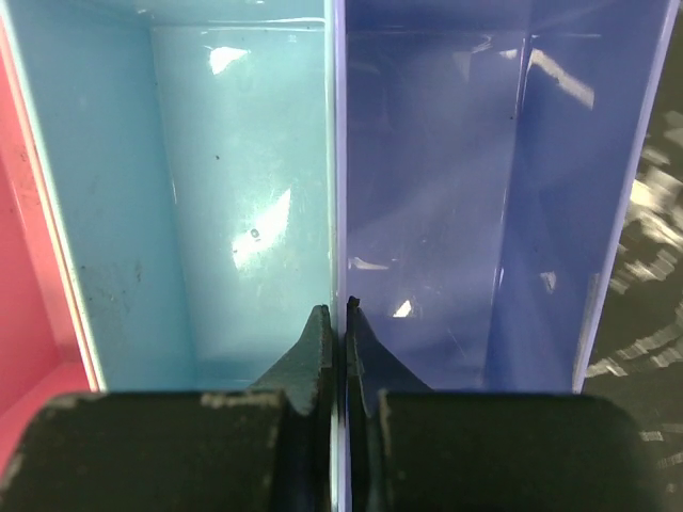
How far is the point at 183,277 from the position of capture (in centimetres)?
19.5

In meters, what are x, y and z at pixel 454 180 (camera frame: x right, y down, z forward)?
(0.045, -0.033, 0.173)

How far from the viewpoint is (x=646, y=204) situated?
0.17 meters

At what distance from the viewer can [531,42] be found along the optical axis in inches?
6.02

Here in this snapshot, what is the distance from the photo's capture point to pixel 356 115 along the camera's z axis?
16.5 centimetres

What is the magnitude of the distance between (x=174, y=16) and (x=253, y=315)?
127 mm

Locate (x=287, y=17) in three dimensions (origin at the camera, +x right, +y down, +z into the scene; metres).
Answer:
(-0.021, -0.089, 0.152)

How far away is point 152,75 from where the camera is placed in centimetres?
16.2

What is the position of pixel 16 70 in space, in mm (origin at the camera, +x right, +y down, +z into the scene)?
(-90, -52, 113)

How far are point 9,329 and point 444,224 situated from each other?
0.671 feet

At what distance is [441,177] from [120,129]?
0.12 metres

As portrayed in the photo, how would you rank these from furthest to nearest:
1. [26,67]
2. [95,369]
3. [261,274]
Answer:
[261,274] > [95,369] > [26,67]

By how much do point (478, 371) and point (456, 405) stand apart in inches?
7.38

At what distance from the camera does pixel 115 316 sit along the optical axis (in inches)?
6.04

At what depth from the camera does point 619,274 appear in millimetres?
185

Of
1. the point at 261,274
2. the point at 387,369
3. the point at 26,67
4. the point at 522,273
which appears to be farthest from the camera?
the point at 261,274

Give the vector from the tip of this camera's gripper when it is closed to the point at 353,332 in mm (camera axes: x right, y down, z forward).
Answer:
(4, 0, -35)

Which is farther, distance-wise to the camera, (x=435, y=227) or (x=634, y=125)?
(x=435, y=227)

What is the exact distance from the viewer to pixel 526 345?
170 mm

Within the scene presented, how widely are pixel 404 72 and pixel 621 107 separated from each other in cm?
7.5

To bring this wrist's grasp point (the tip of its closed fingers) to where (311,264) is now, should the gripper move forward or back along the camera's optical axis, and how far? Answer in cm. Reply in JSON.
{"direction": "forward", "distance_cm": 4.0}

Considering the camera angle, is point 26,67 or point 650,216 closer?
point 26,67

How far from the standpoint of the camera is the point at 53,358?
0.22 meters

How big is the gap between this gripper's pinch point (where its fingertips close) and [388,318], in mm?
53

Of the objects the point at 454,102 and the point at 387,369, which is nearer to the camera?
the point at 387,369

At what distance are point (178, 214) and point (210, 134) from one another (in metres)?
0.04

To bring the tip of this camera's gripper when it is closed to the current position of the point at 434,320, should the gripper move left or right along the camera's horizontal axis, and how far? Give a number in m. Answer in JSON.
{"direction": "right", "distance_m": 0.044}
